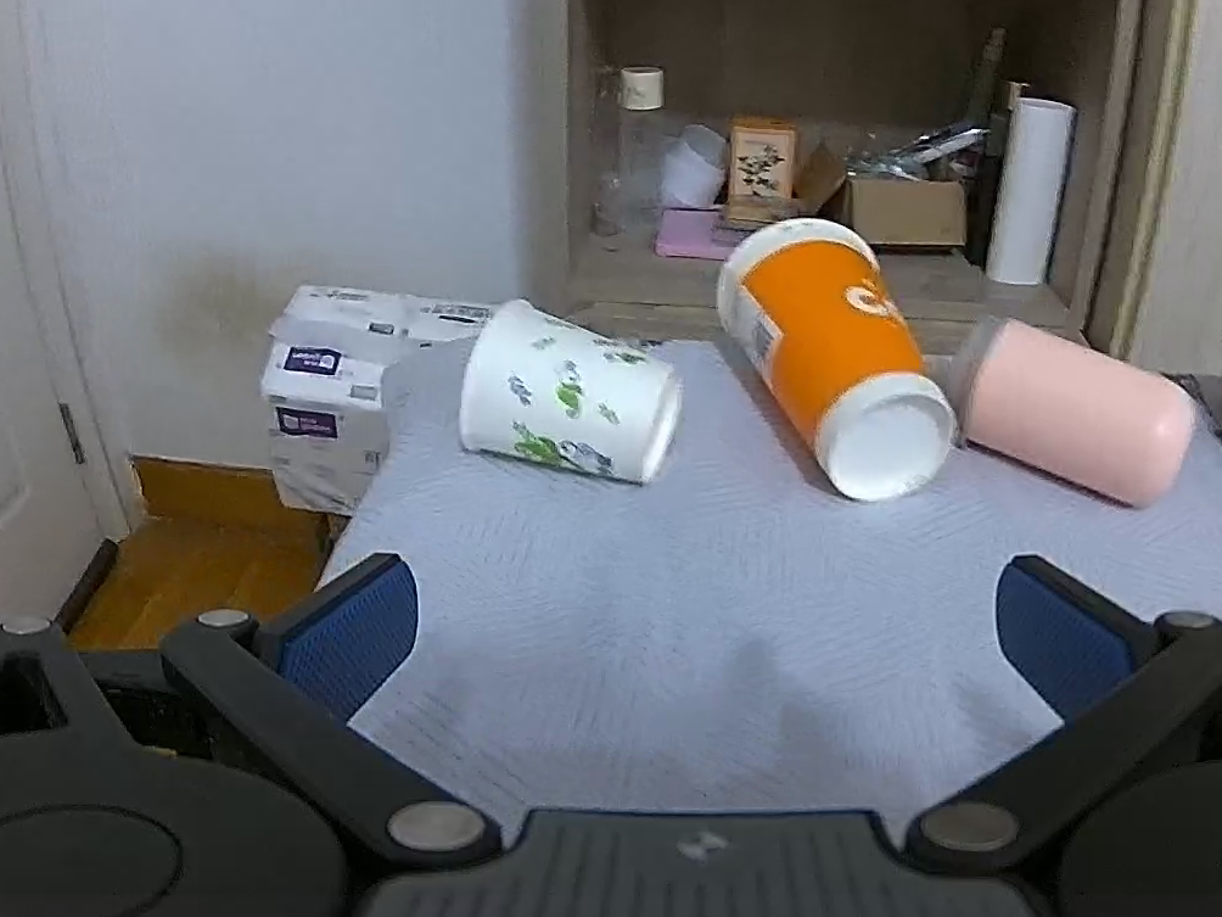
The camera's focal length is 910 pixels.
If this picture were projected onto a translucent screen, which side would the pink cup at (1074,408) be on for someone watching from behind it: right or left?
Left.
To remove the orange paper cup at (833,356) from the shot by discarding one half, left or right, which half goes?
Right.
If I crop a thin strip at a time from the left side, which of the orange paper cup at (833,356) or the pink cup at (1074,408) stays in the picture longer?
The pink cup.
